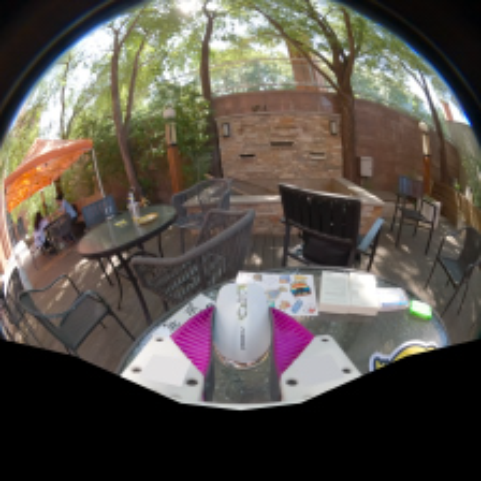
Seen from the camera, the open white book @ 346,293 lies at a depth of 14.9 inches.
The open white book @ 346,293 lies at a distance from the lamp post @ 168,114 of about 141.8 inches.
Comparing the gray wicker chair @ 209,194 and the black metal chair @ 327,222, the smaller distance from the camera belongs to the black metal chair.
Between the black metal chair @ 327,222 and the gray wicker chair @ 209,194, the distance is 81.0 inches.
